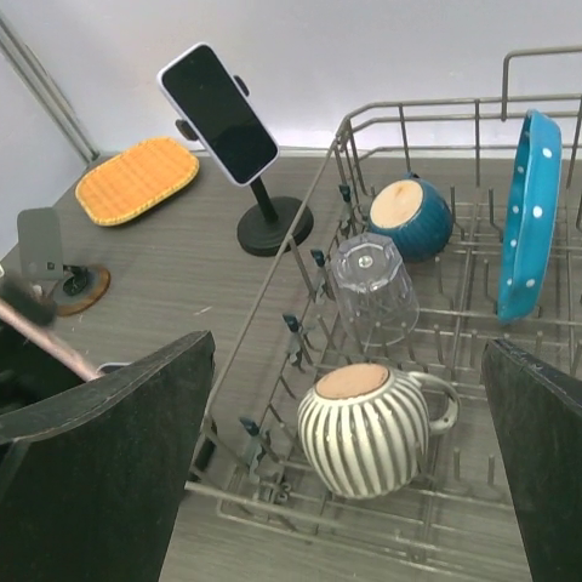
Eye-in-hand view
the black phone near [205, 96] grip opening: 2.8 in.
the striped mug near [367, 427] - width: 3.6 in.
